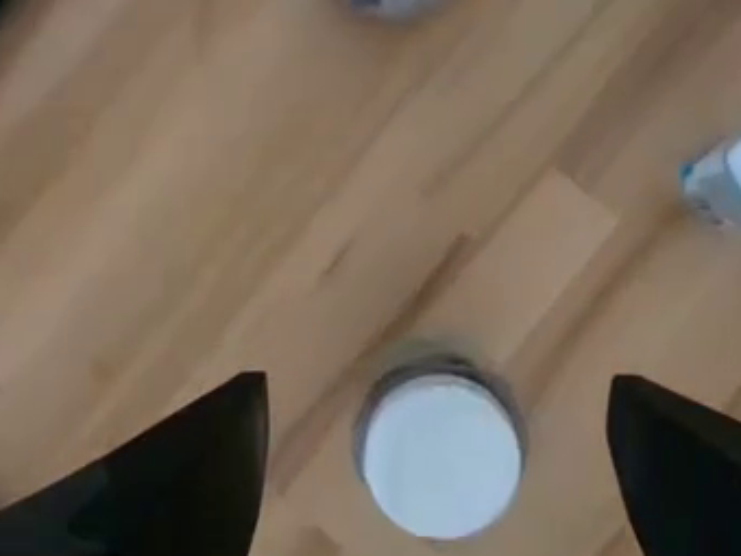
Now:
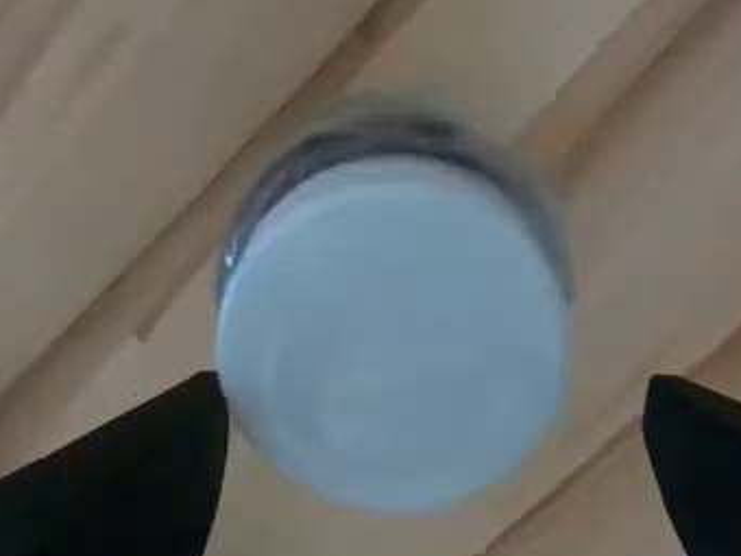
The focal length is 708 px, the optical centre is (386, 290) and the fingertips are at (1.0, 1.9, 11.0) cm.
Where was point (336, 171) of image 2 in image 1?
[410, 384]
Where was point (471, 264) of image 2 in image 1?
[477, 427]
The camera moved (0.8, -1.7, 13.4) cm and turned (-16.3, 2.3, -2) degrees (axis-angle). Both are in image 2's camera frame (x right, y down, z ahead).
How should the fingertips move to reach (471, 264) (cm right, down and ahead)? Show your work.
Same point in image 1: (477, 427)
Lens distortion: small, but the point shifts too little to triangulate reliably
Depth ~ 9.2 cm
Right of the camera = (x - centre x) * depth / focal length = (471 - 386) * 9.2 / 708 = 1.1 cm
Down from the camera = (y - centre y) * depth / focal length = (264 - 290) * 9.2 / 708 = -0.3 cm
From the fingertips = (right, down, depth) - fingertips = (1.1, -0.3, 9.2) - (1.0, 1.9, 11.0) = (0.1, -2.2, -1.8) cm
Between the fingers? no
